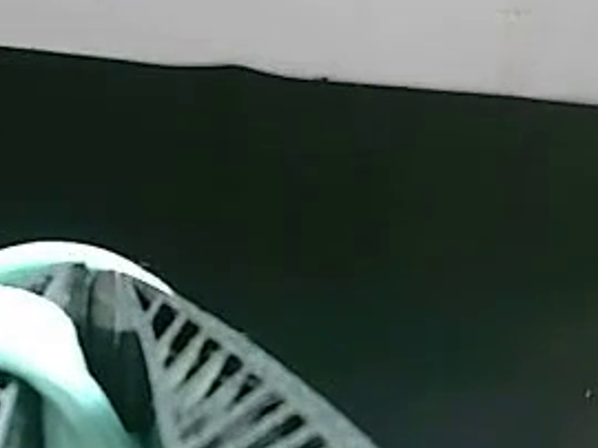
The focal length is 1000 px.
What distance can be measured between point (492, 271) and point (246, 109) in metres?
0.144

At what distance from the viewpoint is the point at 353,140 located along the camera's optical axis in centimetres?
51.9

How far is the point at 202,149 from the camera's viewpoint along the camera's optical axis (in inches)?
19.35

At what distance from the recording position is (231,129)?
1.647ft

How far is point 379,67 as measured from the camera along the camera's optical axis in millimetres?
516

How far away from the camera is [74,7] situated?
44.3cm

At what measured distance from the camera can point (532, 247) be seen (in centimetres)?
51.6

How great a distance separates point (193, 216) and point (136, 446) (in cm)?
35.5

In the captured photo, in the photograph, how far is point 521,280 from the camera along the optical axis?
0.503 metres

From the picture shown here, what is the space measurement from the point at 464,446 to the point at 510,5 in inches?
8.14

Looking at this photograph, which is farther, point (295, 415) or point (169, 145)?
point (169, 145)

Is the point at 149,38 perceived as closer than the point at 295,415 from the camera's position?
No

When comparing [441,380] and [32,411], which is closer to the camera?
[32,411]

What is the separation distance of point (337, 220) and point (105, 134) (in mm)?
121

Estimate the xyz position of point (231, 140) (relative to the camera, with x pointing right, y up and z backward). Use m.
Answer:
(-0.033, 0.041, -0.499)

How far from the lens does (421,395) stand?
454mm

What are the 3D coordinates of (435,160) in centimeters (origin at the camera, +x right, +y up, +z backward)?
(7.0, 3.3, -52.8)

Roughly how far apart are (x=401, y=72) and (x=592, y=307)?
14.6cm

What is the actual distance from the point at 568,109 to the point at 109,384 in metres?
0.488

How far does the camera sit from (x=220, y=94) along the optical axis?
0.510 meters

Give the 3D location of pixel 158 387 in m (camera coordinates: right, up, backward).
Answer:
(-0.015, -0.018, -0.111)
